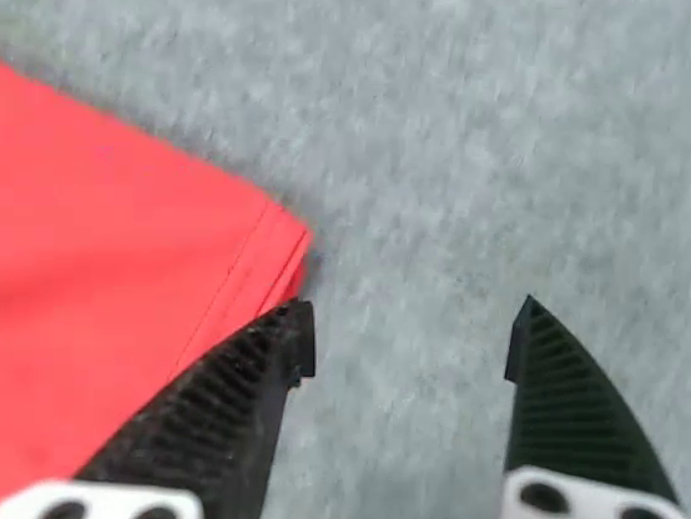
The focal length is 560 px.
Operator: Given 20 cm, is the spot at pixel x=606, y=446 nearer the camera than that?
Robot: yes
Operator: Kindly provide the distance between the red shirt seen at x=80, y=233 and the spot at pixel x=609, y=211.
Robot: approx. 23.4 cm
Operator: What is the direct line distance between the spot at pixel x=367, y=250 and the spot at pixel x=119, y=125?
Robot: approx. 11.5 cm
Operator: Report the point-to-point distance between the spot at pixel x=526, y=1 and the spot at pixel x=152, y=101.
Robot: approx. 17.3 cm
